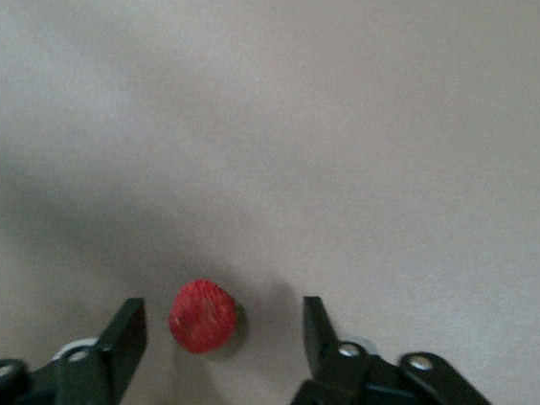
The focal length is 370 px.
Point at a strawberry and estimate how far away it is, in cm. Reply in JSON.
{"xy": [203, 315], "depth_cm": 16.6}
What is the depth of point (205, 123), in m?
0.211
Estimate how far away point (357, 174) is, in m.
0.191
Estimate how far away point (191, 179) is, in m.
0.203
